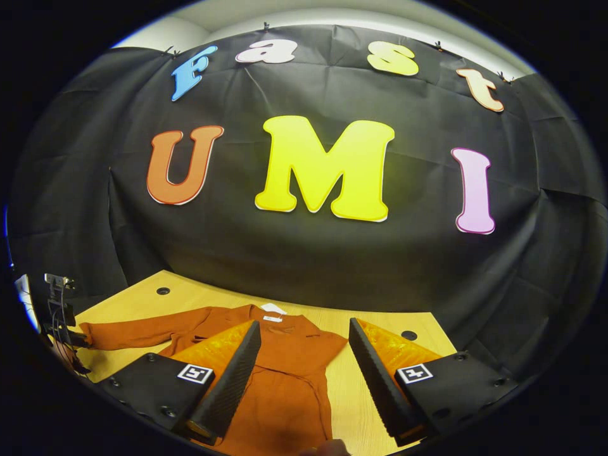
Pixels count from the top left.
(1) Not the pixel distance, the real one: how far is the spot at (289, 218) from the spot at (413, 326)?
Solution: around 54.9 cm
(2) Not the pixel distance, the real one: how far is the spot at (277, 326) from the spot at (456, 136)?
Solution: around 85.1 cm
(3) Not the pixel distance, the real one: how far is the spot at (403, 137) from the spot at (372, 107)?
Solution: around 13.9 cm
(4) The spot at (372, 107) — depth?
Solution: around 47.2 cm
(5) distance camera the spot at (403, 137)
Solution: around 47.0 cm
